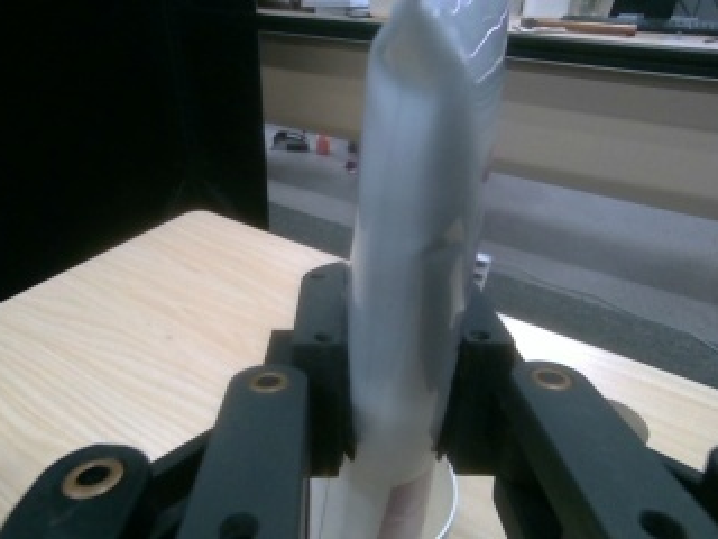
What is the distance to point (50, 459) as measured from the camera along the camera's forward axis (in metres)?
0.34

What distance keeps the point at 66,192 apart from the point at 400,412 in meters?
1.32

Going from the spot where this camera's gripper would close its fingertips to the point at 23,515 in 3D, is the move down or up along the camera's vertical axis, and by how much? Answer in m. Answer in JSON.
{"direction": "down", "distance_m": 0.019}

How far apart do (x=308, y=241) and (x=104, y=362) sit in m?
1.38

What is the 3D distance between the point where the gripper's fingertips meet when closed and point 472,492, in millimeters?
264

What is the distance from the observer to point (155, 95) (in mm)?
1326

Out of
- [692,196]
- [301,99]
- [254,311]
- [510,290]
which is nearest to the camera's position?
[254,311]

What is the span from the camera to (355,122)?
1648 millimetres

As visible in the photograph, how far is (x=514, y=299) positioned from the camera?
1.53 m

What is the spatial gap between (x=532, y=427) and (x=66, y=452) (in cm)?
38.1

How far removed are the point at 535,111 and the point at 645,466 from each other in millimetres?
1488

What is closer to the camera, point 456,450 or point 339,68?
point 456,450

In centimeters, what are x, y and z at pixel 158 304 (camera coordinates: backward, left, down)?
(-48.8, 20.5, 3.6)

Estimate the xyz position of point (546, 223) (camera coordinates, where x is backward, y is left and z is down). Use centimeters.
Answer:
(-194.9, -73.5, -18.1)

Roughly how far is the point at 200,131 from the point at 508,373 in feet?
4.99

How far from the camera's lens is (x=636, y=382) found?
41.2 centimetres

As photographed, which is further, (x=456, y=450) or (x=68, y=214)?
(x=68, y=214)

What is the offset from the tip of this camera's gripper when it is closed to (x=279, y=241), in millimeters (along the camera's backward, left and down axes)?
(-485, 102, -41)

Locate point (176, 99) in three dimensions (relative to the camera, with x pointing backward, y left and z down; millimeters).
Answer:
(-1394, 532, -493)

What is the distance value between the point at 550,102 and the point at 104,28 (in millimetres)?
1164

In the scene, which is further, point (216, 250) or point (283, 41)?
point (283, 41)

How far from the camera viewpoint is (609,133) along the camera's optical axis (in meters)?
1.33

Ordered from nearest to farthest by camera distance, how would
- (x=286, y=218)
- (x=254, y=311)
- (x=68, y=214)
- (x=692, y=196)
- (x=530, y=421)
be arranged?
(x=530, y=421) < (x=254, y=311) < (x=68, y=214) < (x=692, y=196) < (x=286, y=218)

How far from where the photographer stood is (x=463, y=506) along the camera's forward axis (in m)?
0.32

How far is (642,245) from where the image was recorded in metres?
1.82

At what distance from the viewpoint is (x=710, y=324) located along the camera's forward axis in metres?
1.45

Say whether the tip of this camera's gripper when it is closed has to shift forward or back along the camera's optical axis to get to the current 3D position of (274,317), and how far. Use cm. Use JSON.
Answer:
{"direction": "forward", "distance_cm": 36.3}
